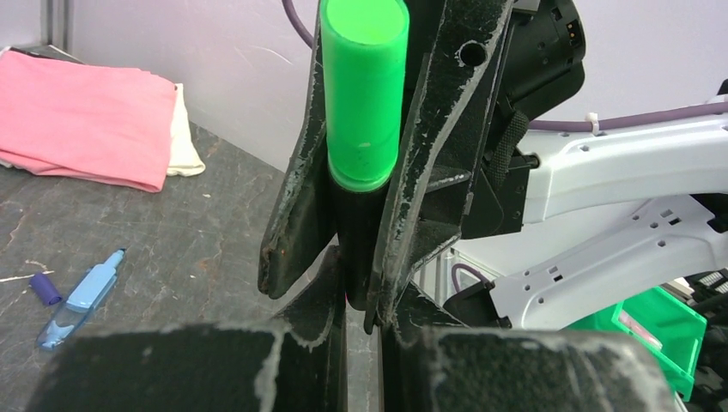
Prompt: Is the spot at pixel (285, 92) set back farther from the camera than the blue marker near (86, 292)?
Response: Yes.

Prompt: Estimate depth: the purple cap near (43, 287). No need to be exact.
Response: Maybe 327 mm.

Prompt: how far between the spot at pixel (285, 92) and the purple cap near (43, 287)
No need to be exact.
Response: Just about 423 mm.

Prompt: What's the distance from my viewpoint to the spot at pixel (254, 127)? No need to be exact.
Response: It's about 661 mm away.

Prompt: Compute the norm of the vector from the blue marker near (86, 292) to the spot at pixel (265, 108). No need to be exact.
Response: Roughly 402 mm.

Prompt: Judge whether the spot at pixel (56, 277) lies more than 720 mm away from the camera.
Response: No.

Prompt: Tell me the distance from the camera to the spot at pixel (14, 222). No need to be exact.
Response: Somewhere near 365 mm.

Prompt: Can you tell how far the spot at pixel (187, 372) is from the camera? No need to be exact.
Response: 31 mm or so.

